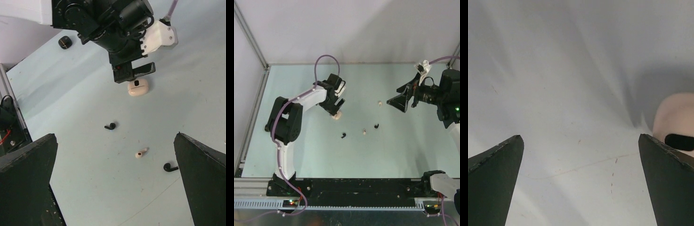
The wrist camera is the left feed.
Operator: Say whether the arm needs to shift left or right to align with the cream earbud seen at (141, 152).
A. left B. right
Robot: B
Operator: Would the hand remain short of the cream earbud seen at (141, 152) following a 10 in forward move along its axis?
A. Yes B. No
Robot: B
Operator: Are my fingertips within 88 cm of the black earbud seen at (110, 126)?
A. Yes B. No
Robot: A
